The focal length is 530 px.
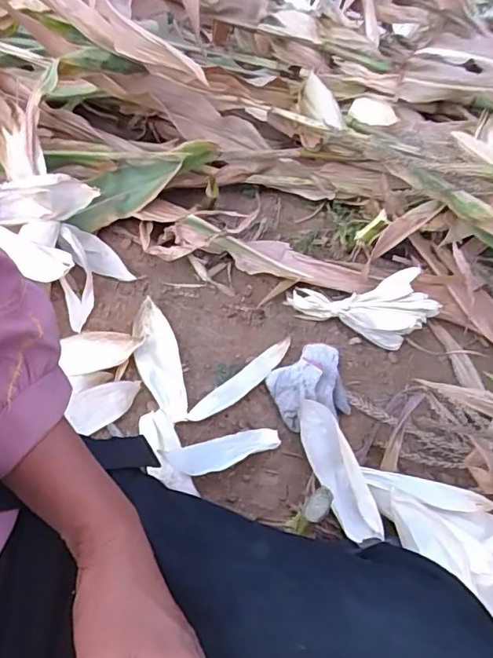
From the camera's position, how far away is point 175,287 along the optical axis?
1.043m

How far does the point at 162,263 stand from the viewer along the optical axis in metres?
1.063

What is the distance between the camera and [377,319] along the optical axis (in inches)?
36.13

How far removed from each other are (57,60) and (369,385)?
2.570ft

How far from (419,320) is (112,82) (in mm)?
701

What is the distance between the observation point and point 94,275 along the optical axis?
40.53 inches

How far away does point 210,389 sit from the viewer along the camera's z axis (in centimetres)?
89.8

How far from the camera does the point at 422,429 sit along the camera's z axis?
83.2 centimetres

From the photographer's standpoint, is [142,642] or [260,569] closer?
[142,642]

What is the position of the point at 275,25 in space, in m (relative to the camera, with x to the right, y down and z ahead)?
(0.066, -0.702, 1.216)

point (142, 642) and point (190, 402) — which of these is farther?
point (190, 402)

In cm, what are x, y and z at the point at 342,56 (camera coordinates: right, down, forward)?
(21.6, -61.3, 118.0)

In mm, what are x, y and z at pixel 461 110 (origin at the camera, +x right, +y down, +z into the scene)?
(469, -477, 1147)

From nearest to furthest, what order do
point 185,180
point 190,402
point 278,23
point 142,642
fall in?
point 142,642 < point 190,402 < point 185,180 < point 278,23

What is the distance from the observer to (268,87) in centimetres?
110.9

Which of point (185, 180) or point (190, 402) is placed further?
point (185, 180)

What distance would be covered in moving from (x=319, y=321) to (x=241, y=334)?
0.153 m

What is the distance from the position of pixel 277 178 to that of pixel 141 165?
28.5 cm

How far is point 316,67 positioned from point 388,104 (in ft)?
0.632

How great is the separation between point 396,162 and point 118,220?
1.822 feet

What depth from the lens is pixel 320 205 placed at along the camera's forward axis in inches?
45.02

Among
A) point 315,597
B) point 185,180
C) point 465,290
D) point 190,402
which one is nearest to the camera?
point 315,597

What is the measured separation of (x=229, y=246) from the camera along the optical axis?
1033mm
